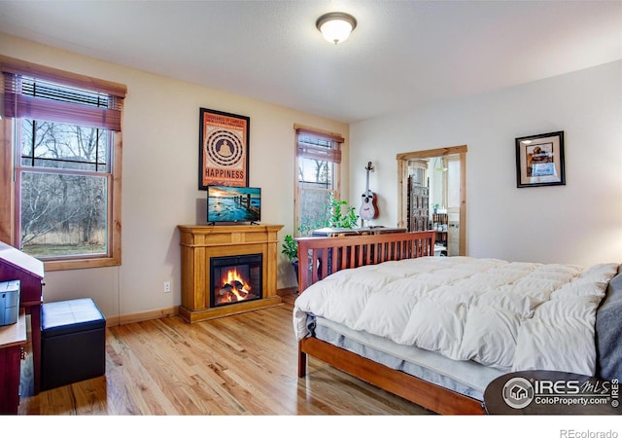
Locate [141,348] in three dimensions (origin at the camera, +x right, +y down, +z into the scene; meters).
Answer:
(-1.39, 1.07, 2.83)

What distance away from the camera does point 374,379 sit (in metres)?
1.88

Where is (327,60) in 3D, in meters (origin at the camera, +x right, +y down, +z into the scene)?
(0.15, -1.51, 3.30)

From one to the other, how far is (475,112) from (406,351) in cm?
353

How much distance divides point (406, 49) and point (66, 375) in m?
3.58

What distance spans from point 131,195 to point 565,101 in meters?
4.56

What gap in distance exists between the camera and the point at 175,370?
8.02 ft

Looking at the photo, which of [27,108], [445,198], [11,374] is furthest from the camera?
[445,198]

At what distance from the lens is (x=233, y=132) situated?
426 cm

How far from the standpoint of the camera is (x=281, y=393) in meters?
2.13

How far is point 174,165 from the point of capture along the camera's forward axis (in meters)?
3.80

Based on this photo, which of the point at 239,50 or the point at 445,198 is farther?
the point at 445,198

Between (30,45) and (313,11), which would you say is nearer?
(313,11)

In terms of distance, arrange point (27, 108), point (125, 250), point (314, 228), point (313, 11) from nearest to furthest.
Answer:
point (313, 11) < point (27, 108) < point (125, 250) < point (314, 228)

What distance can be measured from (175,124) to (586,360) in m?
3.89

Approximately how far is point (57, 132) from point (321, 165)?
11.0ft

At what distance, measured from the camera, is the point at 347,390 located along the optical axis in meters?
2.16

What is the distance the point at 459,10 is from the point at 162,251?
3.47 metres

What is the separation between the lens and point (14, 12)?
253 cm

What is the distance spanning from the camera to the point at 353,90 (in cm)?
410

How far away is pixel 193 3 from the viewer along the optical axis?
241cm

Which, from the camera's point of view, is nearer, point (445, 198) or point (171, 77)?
point (171, 77)

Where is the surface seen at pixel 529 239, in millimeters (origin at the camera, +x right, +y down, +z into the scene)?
(2426, 232, 3828)
